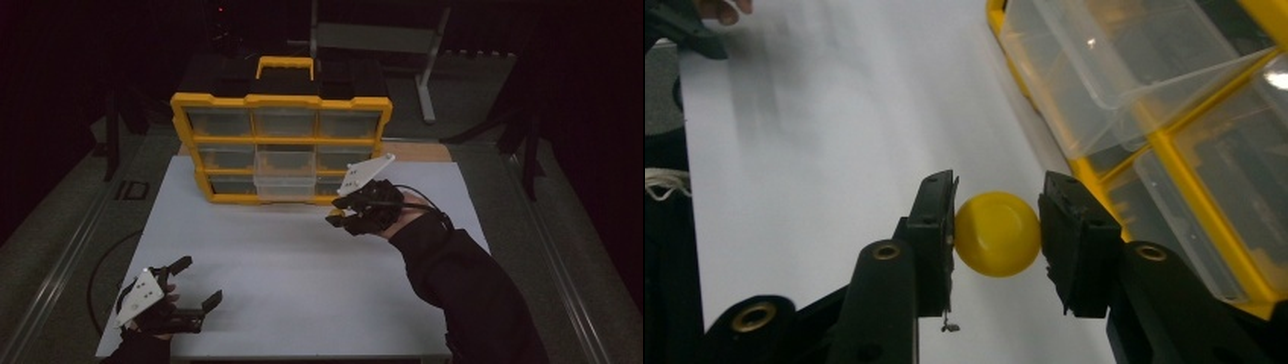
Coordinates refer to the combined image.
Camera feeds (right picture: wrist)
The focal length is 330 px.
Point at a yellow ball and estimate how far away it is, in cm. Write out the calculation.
Pixel: (998, 232)
Endpoints: (998, 191), (998, 276)
Size in pixels = 276 - 191 = 85 px
True size ≈ 2.3 cm
Distance = focal length * true size / size in pixels = 330 * 2.3 / 85 = 8.9 cm
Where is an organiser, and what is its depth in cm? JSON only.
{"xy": [1176, 152], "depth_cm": 23.0}
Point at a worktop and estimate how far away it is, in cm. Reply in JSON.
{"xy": [835, 137], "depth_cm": 32.6}
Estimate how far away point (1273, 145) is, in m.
0.18
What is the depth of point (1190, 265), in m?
0.24
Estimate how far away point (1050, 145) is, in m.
0.36
